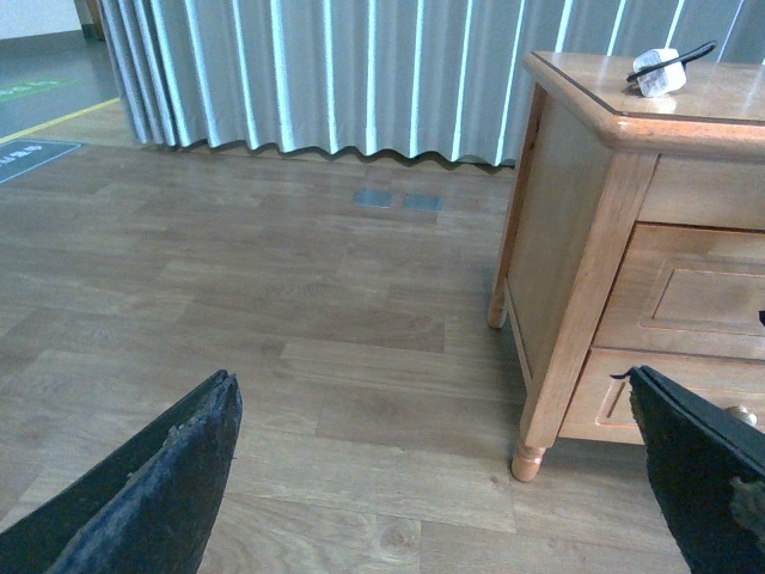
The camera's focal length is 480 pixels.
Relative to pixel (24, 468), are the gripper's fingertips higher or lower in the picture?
higher

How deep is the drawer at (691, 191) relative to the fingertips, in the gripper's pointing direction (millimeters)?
322

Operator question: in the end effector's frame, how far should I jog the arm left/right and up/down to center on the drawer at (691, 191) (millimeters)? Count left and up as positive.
(-260, -62)

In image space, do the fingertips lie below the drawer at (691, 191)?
yes

